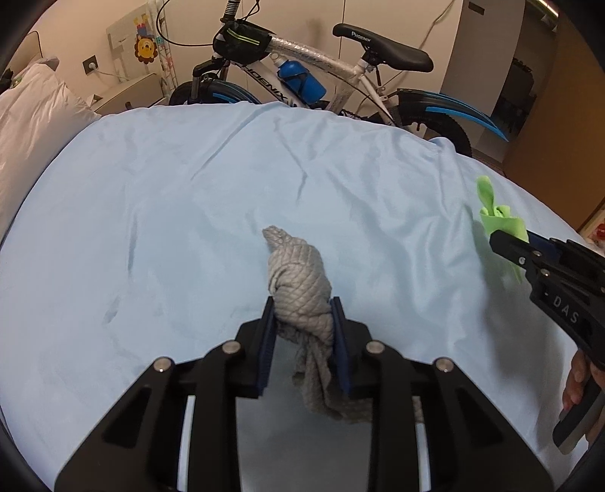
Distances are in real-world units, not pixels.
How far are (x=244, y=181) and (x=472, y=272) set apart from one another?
21.5 centimetres

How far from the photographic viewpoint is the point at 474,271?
15.6 cm

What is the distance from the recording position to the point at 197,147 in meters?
0.234

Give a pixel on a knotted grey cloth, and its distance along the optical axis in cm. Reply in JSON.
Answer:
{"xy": [298, 279], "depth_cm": 11.0}

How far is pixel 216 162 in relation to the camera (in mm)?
215

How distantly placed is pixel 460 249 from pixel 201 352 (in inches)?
8.36

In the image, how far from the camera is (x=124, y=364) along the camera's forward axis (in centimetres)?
11.1

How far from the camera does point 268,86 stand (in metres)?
0.538

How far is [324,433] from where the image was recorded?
9.9cm

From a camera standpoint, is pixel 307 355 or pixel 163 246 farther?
pixel 163 246

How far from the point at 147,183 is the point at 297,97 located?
0.529m

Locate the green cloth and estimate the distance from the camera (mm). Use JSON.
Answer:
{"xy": [494, 212], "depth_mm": 141}

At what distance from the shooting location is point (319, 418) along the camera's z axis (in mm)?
105

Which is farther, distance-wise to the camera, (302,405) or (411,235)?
(411,235)

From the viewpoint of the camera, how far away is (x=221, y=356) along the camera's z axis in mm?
71

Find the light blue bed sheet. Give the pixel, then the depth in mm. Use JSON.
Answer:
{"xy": [170, 212], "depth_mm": 182}

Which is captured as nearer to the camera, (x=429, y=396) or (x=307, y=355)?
(x=429, y=396)

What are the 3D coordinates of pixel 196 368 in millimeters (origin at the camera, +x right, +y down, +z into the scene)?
(-40, 44, 70)

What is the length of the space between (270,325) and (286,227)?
0.301 feet

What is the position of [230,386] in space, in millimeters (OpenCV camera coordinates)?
(-24, 45, 63)
